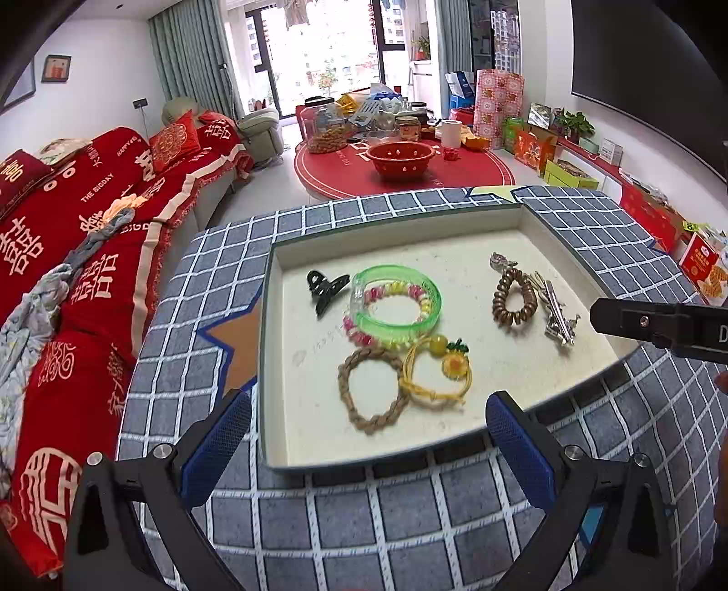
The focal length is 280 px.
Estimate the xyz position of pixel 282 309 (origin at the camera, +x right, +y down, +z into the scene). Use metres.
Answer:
(-0.077, -0.001, 0.249)

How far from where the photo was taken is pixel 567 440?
0.144 m

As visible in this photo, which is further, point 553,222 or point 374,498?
point 553,222

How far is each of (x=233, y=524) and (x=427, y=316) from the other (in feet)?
0.687

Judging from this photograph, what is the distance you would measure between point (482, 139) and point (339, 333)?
0.930 m

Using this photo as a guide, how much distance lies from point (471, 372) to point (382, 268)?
11.2 centimetres

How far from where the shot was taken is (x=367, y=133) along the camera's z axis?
941mm

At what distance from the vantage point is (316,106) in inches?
36.25

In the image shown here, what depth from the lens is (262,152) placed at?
1.940 m

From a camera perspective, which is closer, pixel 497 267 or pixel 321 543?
pixel 321 543

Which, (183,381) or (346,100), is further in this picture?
(346,100)

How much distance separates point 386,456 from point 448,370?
0.081 meters

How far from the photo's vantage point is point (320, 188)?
694 millimetres

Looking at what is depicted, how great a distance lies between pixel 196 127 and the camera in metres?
1.591

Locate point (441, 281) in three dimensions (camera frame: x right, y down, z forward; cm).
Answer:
(6.7, -2.7, 24.8)

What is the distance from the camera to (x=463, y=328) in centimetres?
21.2

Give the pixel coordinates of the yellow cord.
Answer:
(435, 378)

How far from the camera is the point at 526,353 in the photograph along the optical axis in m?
0.191
